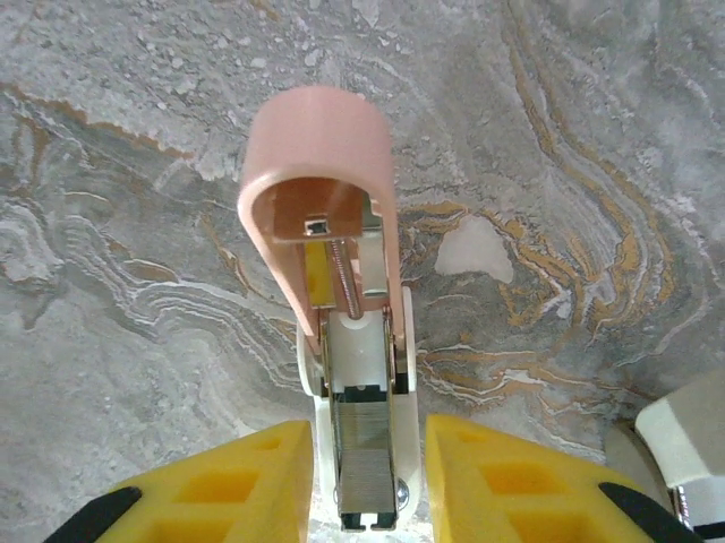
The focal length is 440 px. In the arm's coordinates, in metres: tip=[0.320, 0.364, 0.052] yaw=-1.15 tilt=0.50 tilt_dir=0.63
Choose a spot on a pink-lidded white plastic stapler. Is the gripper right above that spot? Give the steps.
Pink-lidded white plastic stapler: at (315, 206)
Spot straight below the gripper: (372, 427)
Error right in the image ~ -0.004 m
Error up in the image ~ 0.043 m
Image right, in the arm's axes = (cos(yaw), sin(yaw)) = (cos(-1.15), sin(-1.15)) = (0.408, -0.913)
Image up, in the arm's axes = (-sin(yaw), cos(yaw)) = (0.913, 0.408)
Move = error right * image right + error up * image up = -0.004 * (0.408, -0.913) + 0.043 * (0.913, 0.408) = (0.038, 0.021) m
Goal = tip + move = (0.320, 0.364) + (0.038, 0.021) = (0.358, 0.385) m
Distance to move = sqrt(0.038**2 + 0.021**2) = 0.043 m
Lined up (within 0.02 m)? 0.043 >= 0.02, so no
